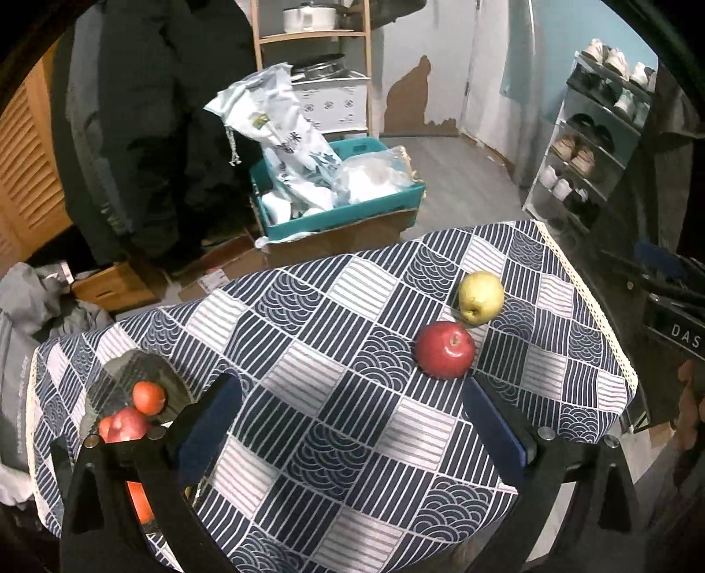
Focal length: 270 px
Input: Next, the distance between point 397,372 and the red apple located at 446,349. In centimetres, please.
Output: 7.1 centimetres
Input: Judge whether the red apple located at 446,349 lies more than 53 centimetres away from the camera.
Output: no
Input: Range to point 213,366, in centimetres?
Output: 30.5 centimetres
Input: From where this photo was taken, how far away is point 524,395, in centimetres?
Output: 29.1 centimetres
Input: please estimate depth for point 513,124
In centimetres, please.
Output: 117.8 centimetres
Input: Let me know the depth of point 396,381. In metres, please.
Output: 0.314 metres
